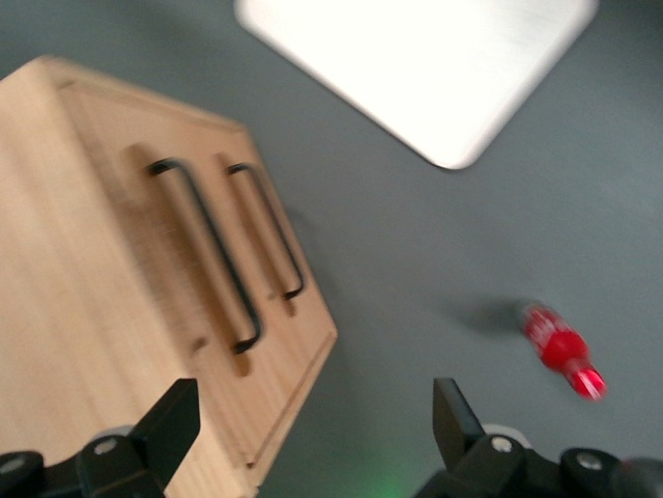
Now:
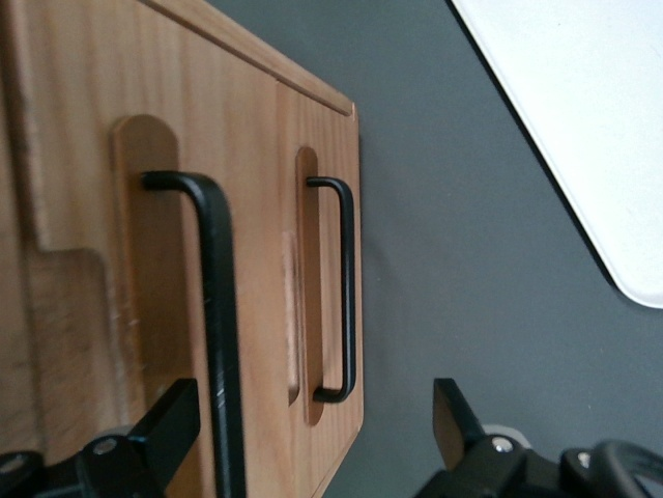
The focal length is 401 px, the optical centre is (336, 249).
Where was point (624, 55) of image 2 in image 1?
[380, 36]
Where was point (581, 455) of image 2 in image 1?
on the gripper
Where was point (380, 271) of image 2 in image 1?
[303, 223]
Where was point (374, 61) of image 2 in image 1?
[242, 92]
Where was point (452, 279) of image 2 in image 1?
[348, 206]
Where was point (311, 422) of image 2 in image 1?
[291, 314]
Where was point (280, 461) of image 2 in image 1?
[278, 330]
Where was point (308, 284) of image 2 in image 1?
[254, 230]
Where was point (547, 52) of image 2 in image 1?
[340, 49]
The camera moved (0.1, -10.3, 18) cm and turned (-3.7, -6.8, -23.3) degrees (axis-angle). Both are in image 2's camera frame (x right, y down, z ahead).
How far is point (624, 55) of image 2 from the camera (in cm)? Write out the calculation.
Same point in image 1: (380, 36)
Lens distortion: small
With the camera's turn undone = (380, 36) rotated by (3.7, 6.8, 23.3) degrees = (523, 42)
Parallax in x = 523 − 624 = -101 px
Pixels from centre = 523 − 336 = 187 px
Depth = (focal length × move right − pixels from centre × move ahead) ÷ parallax = (401 × 0.1 − 187 × 18) ÷ (-101) = (40.1 − 3366) ÷ (-101) = -3325.9 ÷ (-101) = 32.9 cm
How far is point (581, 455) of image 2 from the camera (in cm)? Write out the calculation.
Same point in image 1: it moves with the camera, so can't triangulate
Depth by eye ≈ 9.0 cm
